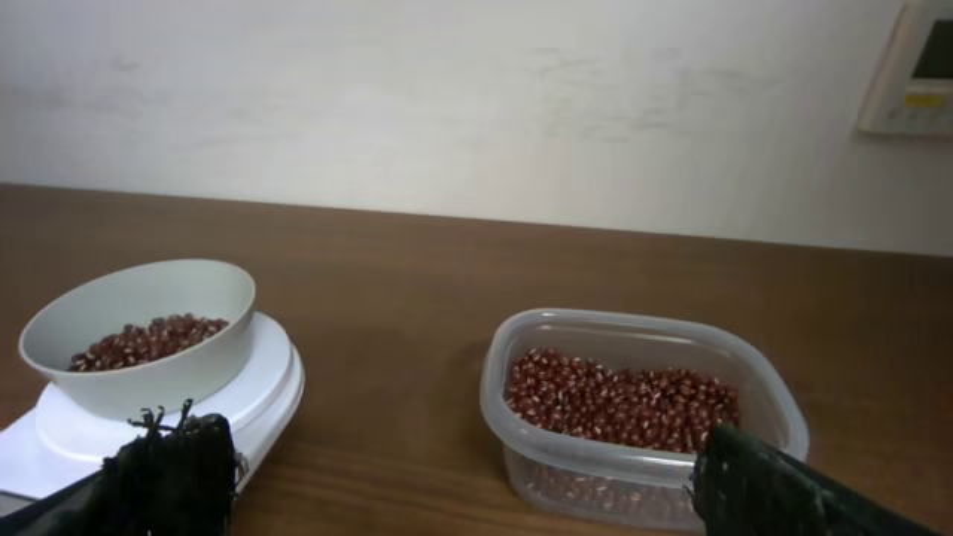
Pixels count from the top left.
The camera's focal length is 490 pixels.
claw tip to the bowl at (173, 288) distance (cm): 32
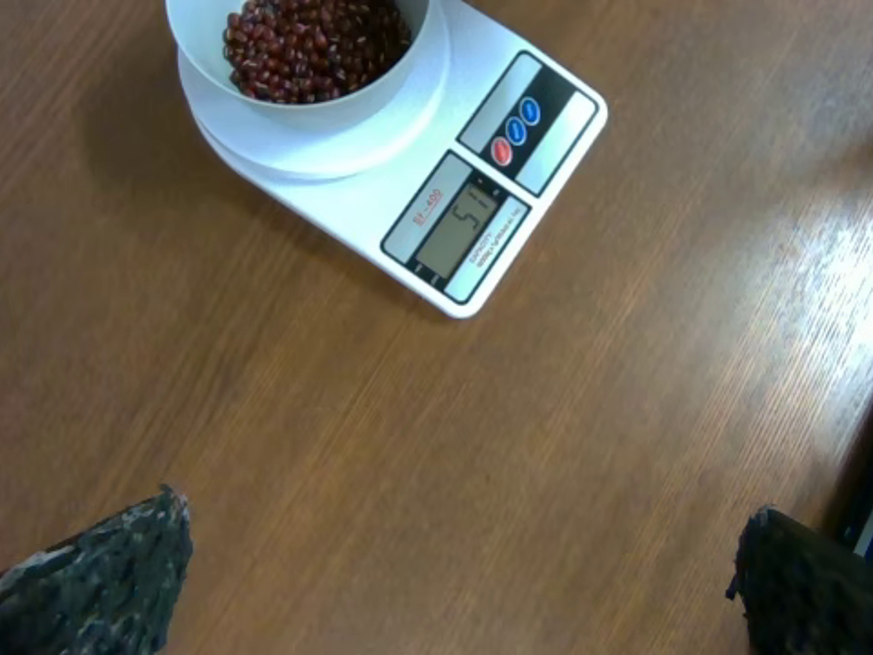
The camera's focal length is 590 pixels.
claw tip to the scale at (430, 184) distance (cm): 25
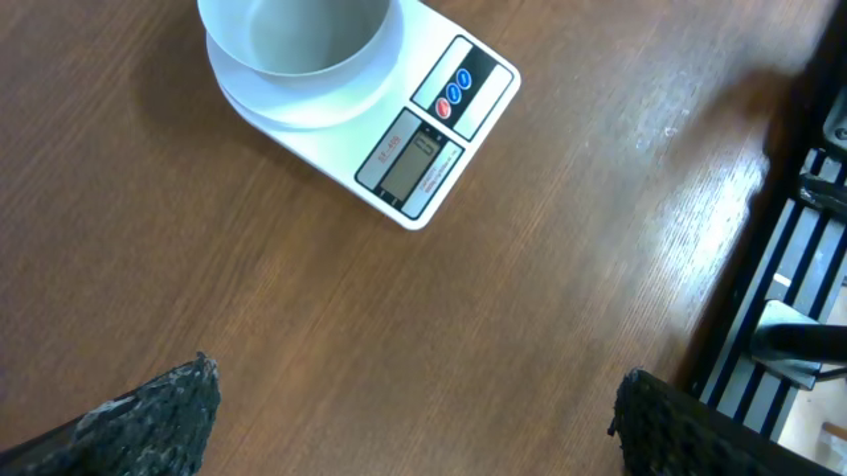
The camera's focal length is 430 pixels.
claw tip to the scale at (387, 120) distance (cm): 25
